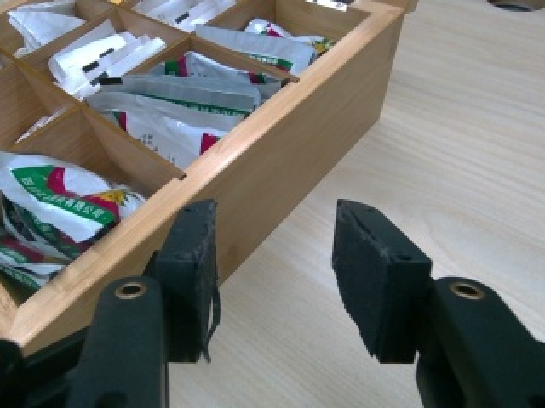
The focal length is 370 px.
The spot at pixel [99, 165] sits 18.7cm from the camera.
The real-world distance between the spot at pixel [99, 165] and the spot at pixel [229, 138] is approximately 8.4cm.
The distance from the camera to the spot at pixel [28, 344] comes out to 10.2cm.
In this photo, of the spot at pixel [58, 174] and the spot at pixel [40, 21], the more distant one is the spot at pixel [40, 21].
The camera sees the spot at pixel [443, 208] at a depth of 21.2cm.
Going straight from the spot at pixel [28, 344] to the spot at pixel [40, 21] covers 20.2cm.
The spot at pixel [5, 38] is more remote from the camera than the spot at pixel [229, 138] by 8.9cm.
